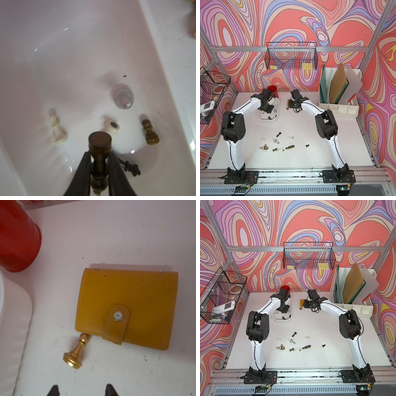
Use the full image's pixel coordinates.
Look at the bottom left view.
Say the move that gets the fingers lined up with the yellow wallet at <127, 308>. I need it in inches. Round it.
Right: 2 inches, up: 1 inch.
How much more must the gripper move forward for its fingers to be level with the yellow wallet at <127, 308> (inches)? Round it.
3 inches.
Where along the depth axis is the gold pawn at <76, 353>, counting from the camera (inches)? Round it.
6 inches.
